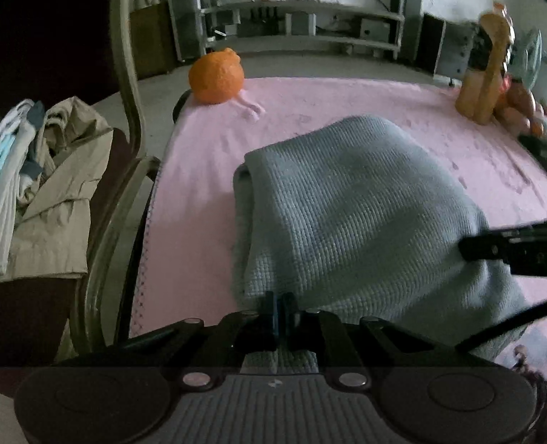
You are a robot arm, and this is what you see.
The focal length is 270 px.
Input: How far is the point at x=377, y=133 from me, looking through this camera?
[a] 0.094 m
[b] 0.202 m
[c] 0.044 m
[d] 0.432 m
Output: b
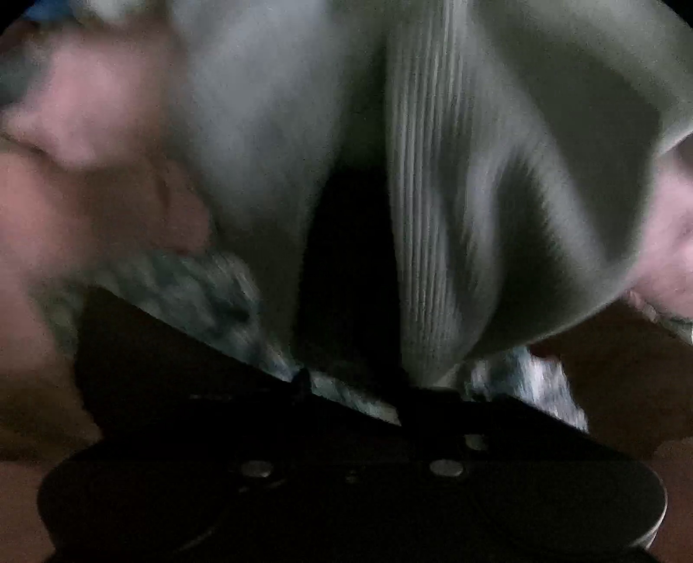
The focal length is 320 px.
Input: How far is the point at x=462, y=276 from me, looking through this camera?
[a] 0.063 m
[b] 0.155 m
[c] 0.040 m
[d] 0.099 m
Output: d
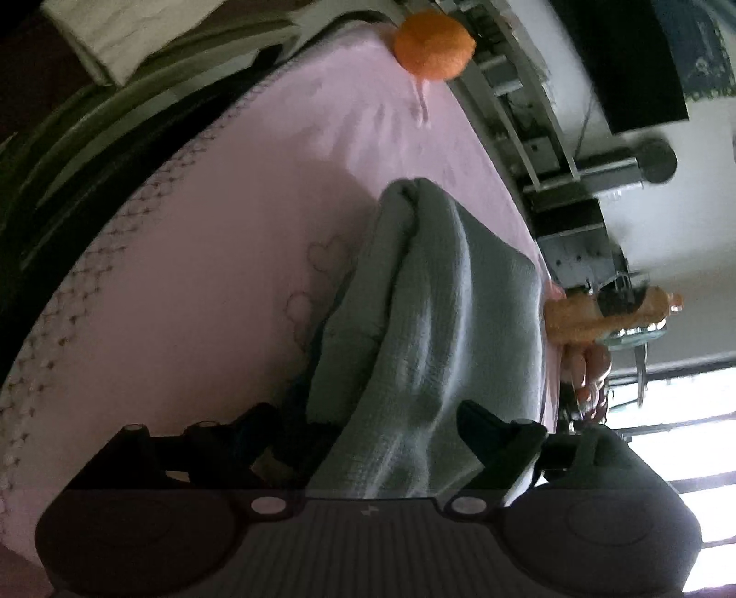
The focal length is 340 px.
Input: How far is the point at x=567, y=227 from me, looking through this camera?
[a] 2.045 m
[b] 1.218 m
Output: a
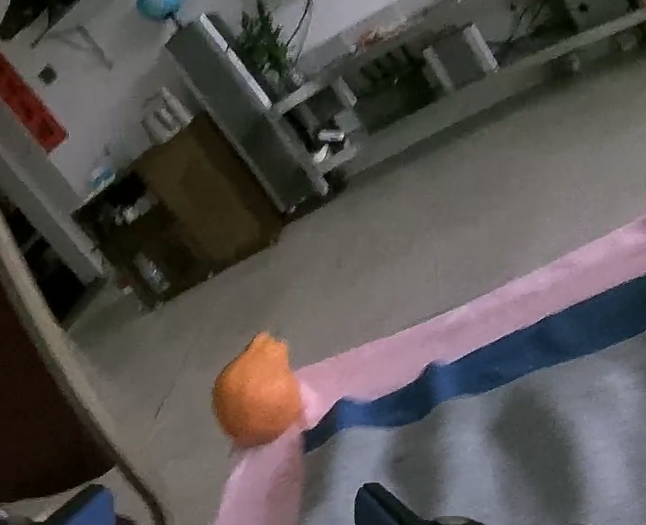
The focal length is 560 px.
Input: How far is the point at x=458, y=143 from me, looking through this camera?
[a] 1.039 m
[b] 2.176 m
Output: b
